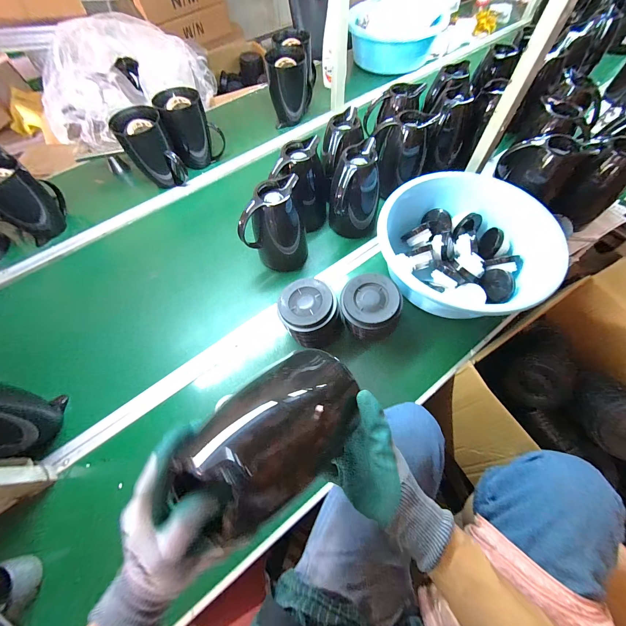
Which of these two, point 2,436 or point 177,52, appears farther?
point 177,52

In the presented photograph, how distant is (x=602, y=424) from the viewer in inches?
22.29

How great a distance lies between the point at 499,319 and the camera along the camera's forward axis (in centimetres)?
62.8

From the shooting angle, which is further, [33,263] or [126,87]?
[126,87]

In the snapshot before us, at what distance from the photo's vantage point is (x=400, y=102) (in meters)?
0.75

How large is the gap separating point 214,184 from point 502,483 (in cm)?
104.7

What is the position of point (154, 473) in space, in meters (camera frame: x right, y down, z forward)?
(-0.132, 0.133, 0.230)

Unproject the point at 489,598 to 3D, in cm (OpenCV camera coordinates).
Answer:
(16.2, 26.2, 25.4)

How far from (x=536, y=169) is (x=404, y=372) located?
22.34 inches

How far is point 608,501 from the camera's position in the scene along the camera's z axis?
0.36 m

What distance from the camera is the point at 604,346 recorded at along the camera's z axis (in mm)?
661

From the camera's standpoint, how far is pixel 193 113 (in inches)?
31.84

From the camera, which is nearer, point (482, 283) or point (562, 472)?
point (562, 472)

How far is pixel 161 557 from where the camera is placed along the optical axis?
0.730 ft

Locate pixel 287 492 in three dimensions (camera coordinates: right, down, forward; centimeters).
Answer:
(-2.3, 16.5, 25.4)

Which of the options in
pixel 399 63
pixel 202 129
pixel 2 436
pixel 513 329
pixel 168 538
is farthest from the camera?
pixel 399 63

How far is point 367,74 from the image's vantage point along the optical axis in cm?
124.2

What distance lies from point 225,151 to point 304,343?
0.72m

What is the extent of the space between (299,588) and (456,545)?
26.2 centimetres

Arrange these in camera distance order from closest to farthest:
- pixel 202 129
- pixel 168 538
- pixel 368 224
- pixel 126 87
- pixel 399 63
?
pixel 168 538
pixel 368 224
pixel 202 129
pixel 399 63
pixel 126 87

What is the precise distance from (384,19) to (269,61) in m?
0.65

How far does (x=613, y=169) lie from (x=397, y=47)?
3.225ft

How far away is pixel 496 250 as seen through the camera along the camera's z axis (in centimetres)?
65.8
